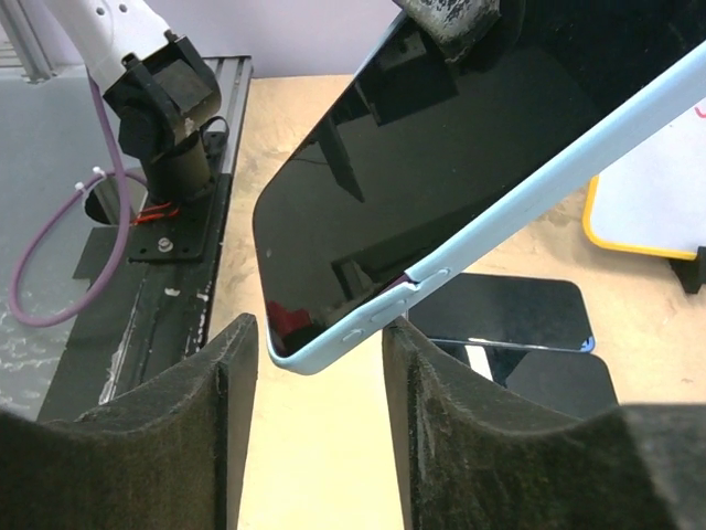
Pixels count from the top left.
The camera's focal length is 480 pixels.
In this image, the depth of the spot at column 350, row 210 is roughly 13cm.
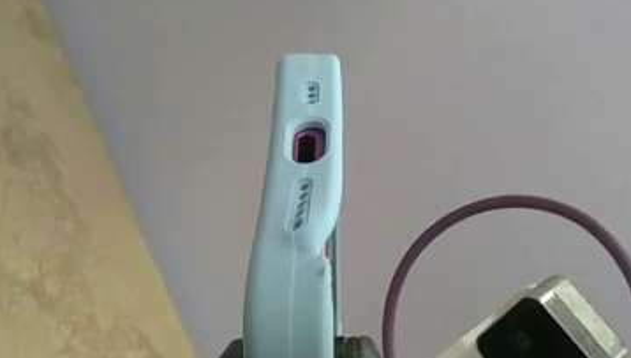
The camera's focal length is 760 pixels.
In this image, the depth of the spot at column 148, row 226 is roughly 81cm.
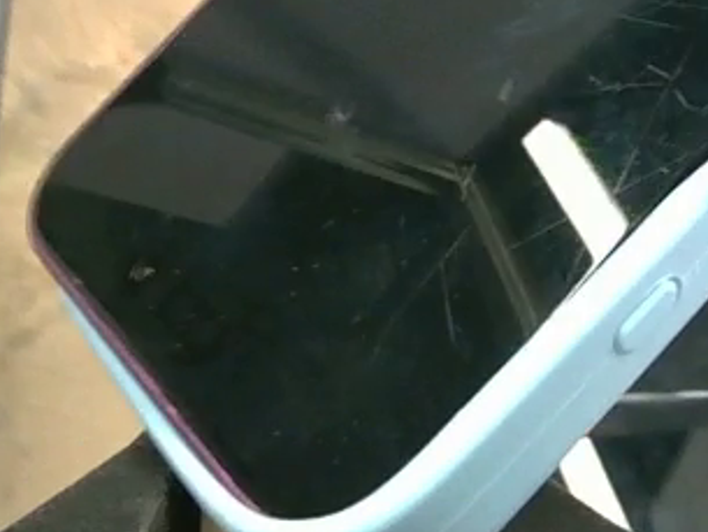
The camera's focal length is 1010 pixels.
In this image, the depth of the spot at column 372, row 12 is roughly 11cm.
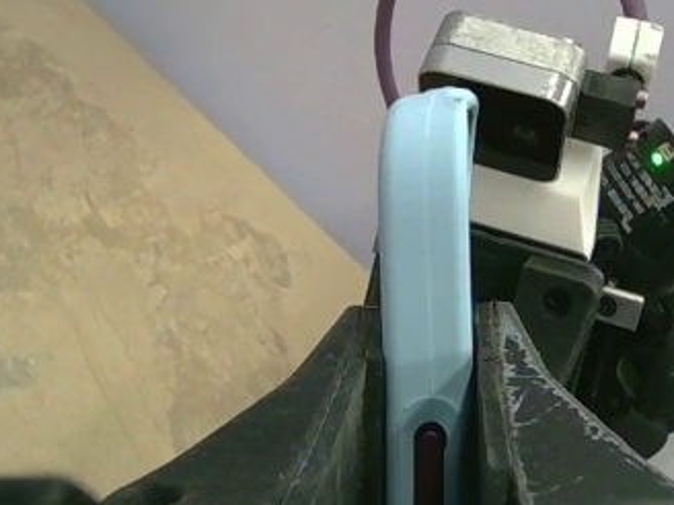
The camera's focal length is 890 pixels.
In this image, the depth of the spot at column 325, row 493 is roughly 8cm.
